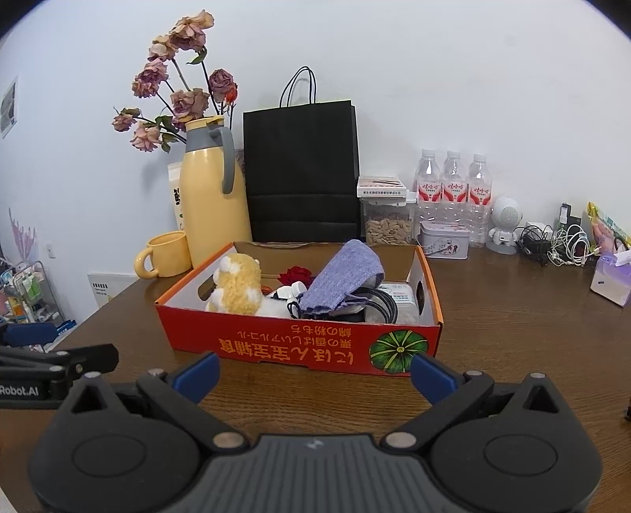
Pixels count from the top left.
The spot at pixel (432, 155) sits 59 centimeters from the camera.
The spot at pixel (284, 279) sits 47 centimeters from the camera.
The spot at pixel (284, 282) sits 47 centimeters from the camera.
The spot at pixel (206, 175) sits 50 centimeters from the camera.
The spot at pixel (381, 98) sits 58 centimeters from the camera.
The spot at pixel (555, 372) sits 26 centimeters from the camera.
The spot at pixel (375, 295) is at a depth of 34 centimeters.
